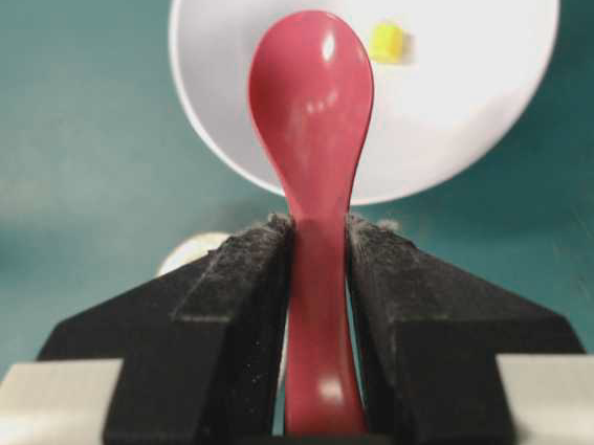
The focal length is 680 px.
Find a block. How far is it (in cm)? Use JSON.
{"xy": [386, 42], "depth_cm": 29.9}
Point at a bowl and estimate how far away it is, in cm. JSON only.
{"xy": [473, 103], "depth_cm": 28.4}
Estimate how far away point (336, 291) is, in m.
0.16
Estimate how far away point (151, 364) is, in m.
0.08
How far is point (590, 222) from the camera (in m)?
0.29
